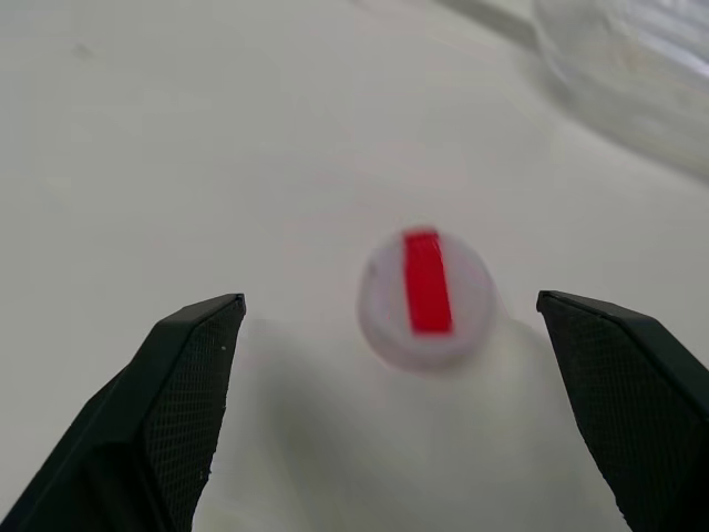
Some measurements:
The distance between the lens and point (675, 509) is 6.0 centimetres.
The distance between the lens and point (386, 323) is 11.1 centimetres.
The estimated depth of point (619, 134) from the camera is 16.6 centimetres.
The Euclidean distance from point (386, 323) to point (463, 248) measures 3.0 centimetres.
